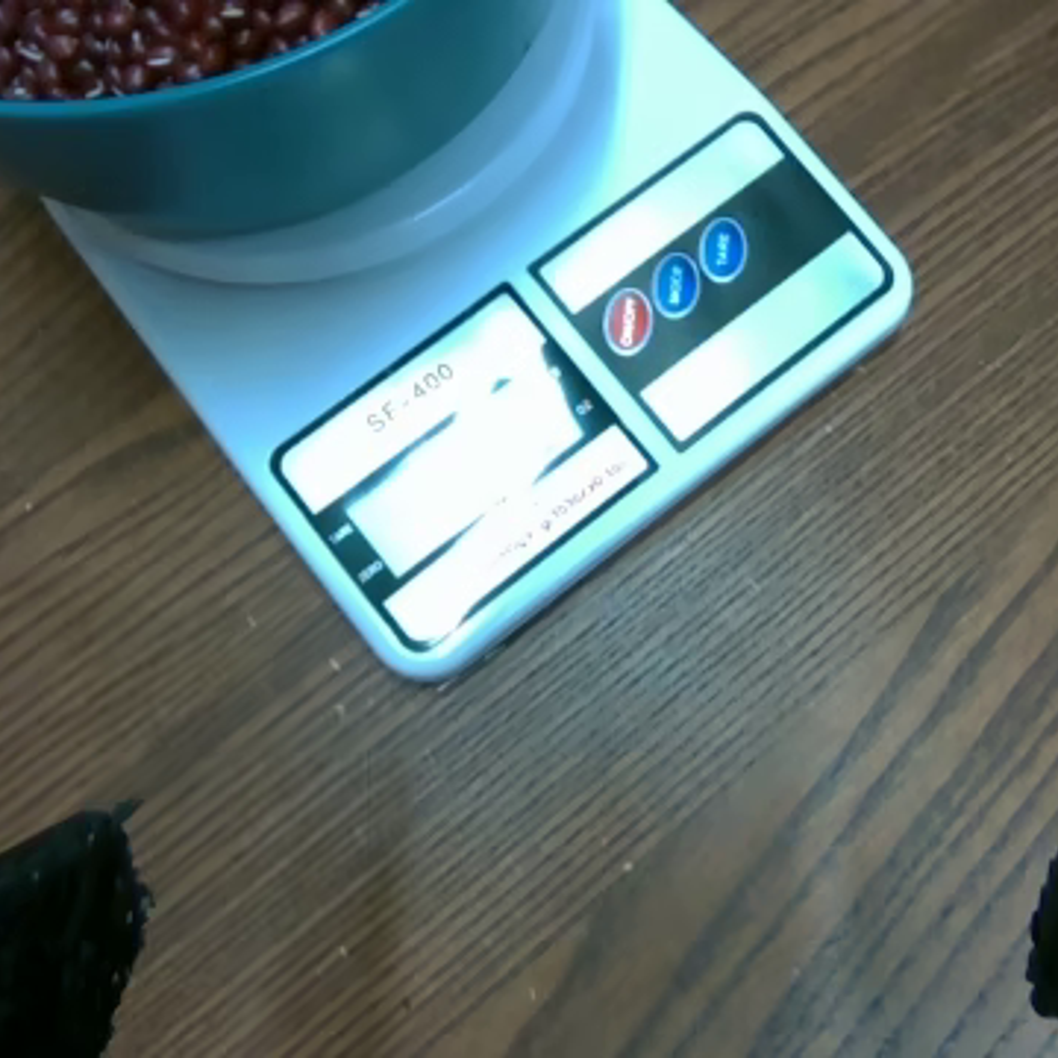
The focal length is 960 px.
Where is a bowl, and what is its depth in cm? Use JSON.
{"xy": [239, 151], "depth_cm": 15.9}
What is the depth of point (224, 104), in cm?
14.3
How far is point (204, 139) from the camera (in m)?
0.151
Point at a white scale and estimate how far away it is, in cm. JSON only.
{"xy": [480, 362], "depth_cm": 21.5}
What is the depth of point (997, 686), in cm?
21.3
